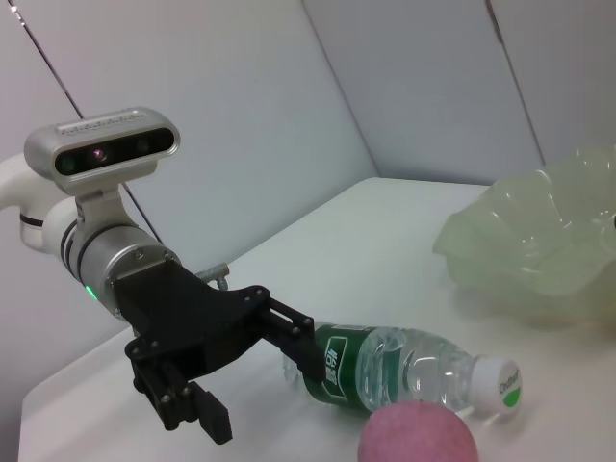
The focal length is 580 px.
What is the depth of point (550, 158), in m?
0.585
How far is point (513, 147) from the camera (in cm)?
62.6
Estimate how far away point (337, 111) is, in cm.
92.8
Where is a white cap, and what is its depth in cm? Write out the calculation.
Position in the image: (495, 392)
Edge pixels: (492, 412), (499, 358)
Apparent size = sqrt((499 - 492)^2 + (412 - 358)^2) = 54 px
Physical size ≈ 3.1 cm
Depth = focal length * physical size / apparent size = 580 * 3.1 / 54 = 33.3 cm
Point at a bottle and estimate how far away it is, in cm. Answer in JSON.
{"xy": [377, 366], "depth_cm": 38.3}
